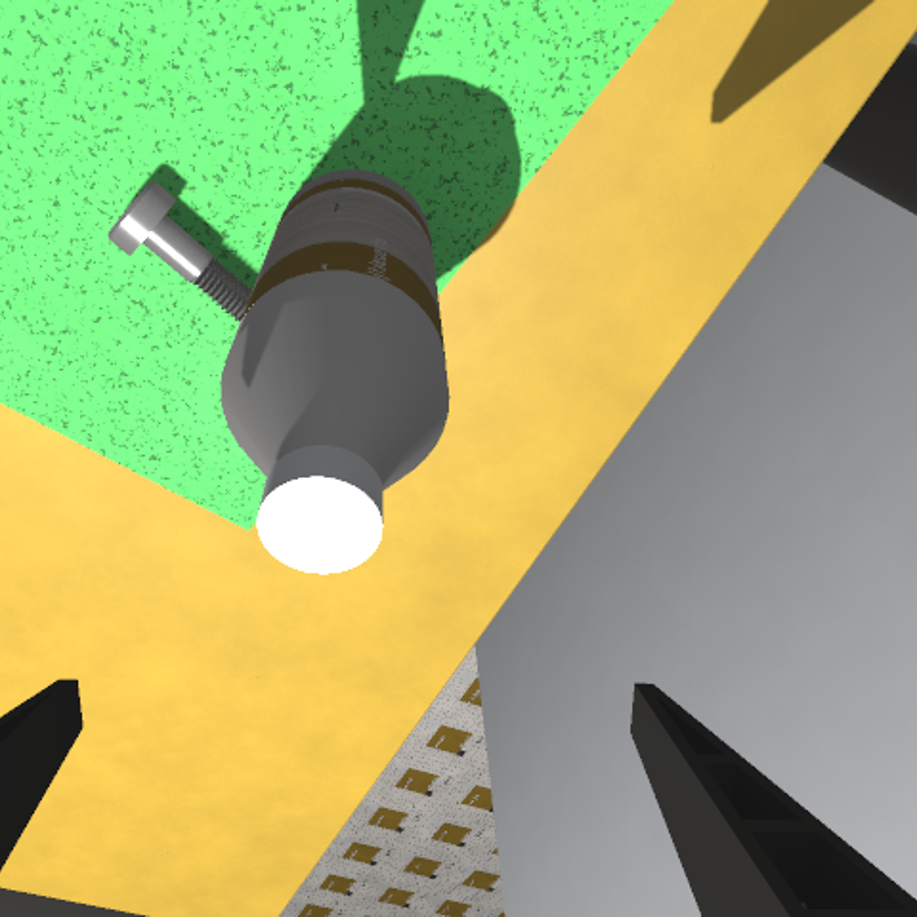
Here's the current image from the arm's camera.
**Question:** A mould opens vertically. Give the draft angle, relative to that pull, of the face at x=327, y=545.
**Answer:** 90 degrees

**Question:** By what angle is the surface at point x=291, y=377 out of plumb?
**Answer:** 29 degrees

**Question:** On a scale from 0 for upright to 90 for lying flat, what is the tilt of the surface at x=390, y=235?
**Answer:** 0 degrees

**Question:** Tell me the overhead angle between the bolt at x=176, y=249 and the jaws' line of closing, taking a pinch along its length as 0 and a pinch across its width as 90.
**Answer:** 46 degrees

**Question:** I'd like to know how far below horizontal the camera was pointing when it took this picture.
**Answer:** 55 degrees

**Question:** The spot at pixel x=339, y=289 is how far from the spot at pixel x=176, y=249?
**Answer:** 13 cm

